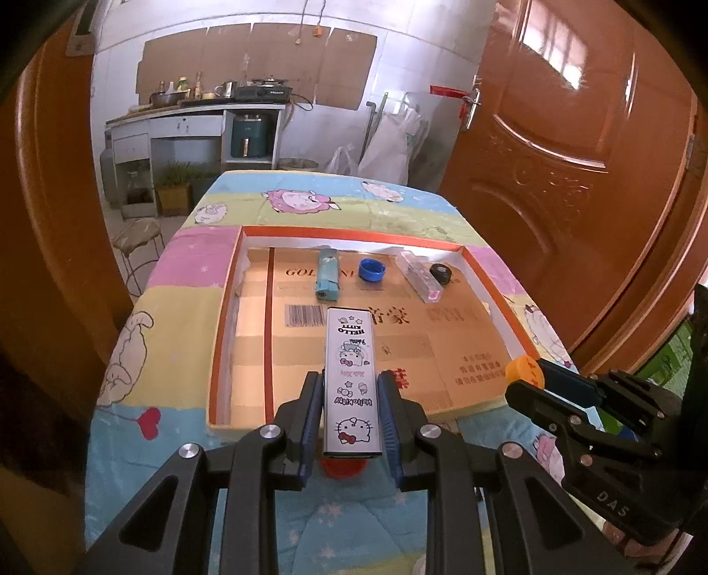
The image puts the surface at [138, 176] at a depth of 1.24m.
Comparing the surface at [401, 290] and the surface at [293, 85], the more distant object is the surface at [293, 85].
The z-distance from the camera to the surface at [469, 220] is 0.87m.
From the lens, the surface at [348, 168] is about 1.20m away.
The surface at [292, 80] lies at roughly 1.36m from the camera.
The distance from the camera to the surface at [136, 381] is 0.16m.
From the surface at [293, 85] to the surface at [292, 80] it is 0.04m.
